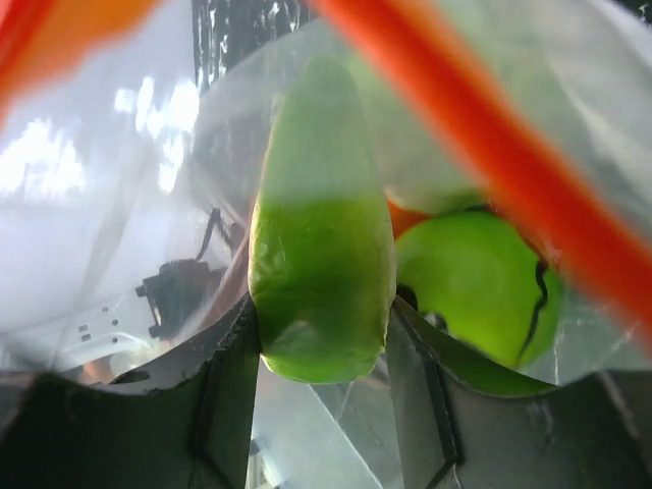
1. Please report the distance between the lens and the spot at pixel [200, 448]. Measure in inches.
2.7in.
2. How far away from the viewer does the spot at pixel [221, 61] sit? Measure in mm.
486mm.
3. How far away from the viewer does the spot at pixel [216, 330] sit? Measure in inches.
4.1in.
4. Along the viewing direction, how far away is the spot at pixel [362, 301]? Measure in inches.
5.0in.
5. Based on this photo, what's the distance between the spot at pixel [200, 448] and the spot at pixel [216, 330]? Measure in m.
0.038m.
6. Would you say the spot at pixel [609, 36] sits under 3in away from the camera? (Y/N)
N.
